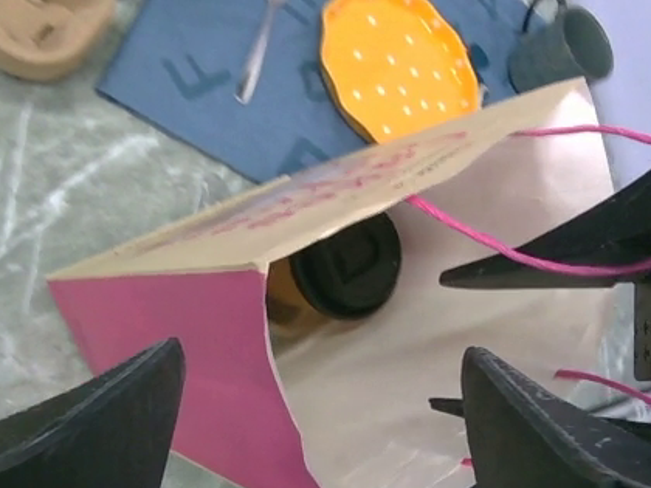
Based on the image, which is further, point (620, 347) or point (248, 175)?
point (620, 347)

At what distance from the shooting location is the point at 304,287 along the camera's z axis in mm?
397

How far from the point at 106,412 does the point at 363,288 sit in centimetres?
30.8

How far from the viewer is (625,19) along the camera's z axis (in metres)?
0.85

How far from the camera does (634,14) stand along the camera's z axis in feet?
2.75

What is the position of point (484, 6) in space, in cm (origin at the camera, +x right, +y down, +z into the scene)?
(19.3, -28.7, 74.8)

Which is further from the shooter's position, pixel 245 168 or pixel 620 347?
pixel 620 347

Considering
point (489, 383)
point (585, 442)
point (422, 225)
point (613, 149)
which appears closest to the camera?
point (585, 442)

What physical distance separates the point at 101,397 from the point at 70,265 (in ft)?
1.16

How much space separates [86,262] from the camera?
0.39 metres

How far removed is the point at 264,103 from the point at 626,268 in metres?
0.40

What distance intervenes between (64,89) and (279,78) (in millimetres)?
184

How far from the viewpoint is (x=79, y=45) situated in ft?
1.34

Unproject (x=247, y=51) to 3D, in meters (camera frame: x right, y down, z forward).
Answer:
(-0.068, -0.168, 0.546)

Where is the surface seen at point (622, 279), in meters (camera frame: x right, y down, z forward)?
(0.109, 0.013, 0.217)

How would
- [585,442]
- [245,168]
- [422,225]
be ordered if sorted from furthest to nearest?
[245,168] → [422,225] → [585,442]

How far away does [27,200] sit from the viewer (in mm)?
425

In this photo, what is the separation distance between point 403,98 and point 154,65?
0.25 metres

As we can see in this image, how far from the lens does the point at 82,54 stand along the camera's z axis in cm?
41.9

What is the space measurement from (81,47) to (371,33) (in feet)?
1.02

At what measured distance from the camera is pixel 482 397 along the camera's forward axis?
126mm

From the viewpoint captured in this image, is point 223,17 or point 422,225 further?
point 223,17

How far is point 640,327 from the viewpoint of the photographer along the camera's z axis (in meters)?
0.23
